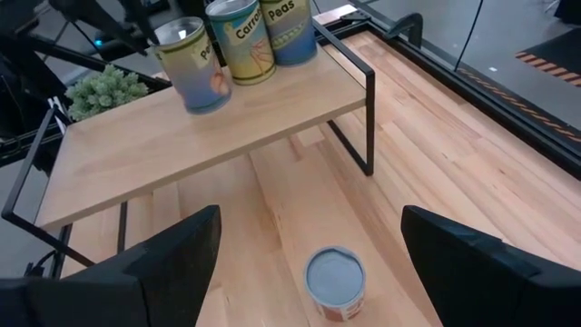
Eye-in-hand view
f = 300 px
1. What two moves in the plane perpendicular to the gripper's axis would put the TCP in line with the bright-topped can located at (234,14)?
2.9 in left / 3.9 in up
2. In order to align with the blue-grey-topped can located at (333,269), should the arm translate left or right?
right
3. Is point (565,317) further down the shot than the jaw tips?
yes
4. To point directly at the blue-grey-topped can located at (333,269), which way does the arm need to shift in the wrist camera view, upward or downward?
down
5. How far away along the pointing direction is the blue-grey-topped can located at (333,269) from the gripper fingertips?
approximately 6.3 in
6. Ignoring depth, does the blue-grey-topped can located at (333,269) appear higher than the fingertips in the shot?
no
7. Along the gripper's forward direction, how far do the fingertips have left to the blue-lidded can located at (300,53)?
approximately 13.5 in
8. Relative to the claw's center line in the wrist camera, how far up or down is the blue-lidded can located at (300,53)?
2.3 in up
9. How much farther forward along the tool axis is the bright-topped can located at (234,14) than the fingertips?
approximately 11.4 in
